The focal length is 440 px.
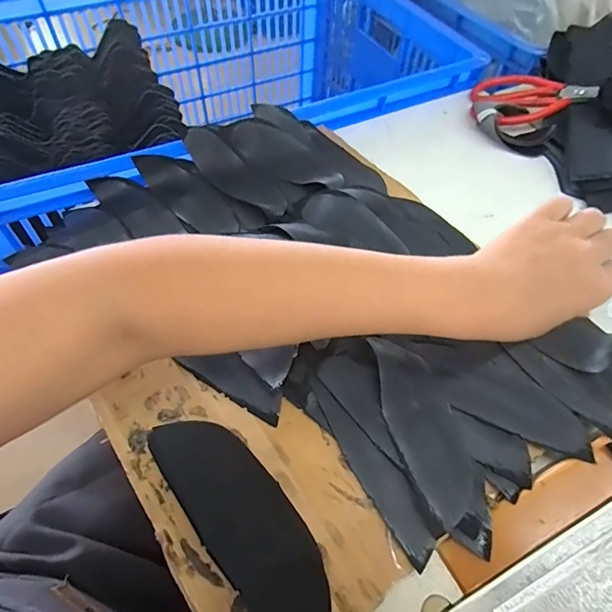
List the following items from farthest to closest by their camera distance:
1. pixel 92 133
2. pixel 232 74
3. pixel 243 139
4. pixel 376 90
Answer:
pixel 232 74, pixel 92 133, pixel 376 90, pixel 243 139

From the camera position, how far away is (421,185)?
1.574 ft

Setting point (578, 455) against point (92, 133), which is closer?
point (578, 455)

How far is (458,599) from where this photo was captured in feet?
0.891

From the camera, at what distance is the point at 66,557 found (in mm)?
396

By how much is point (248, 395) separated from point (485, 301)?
0.587 feet

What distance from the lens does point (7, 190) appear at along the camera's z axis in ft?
1.352

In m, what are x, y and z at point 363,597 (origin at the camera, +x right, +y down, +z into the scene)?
(0.034, 0.174, 0.265)

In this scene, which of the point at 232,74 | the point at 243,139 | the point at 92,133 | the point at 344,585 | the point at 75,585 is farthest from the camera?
the point at 232,74

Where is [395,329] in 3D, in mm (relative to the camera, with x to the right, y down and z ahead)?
(54, 14, 269)

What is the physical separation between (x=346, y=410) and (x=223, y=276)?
0.149 metres

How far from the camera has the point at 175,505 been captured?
290 mm

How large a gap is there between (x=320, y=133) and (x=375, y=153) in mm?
70

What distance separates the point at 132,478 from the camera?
30.0 centimetres

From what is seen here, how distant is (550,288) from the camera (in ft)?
0.874

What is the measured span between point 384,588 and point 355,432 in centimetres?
9.5

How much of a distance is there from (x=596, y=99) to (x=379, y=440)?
0.485 metres

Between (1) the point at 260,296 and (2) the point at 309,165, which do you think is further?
(2) the point at 309,165

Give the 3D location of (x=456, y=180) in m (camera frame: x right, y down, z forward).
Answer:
(0.164, -0.137, 0.489)

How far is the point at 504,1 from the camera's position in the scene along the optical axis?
692mm

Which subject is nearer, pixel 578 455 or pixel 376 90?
pixel 578 455

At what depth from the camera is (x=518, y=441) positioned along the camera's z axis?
12.49 inches

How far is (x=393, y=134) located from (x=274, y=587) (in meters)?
0.491
